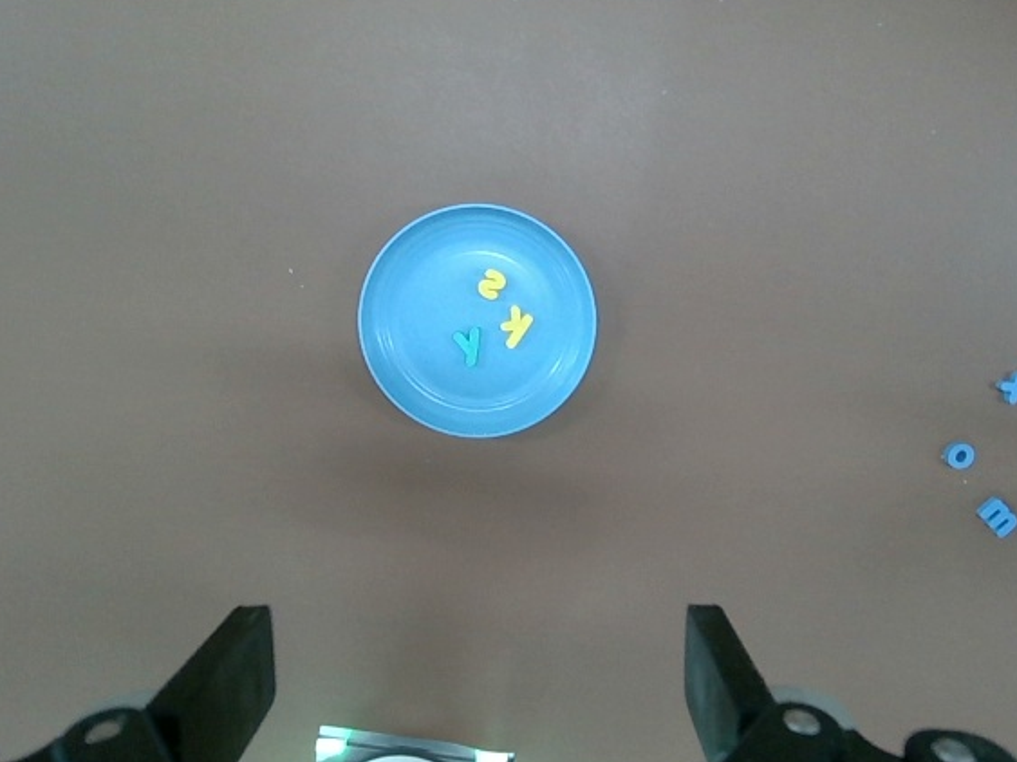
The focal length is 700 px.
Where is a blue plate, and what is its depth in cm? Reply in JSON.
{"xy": [477, 304], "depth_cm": 60.0}
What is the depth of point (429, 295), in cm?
59.6
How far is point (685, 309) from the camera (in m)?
0.614
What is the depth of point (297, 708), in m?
0.678
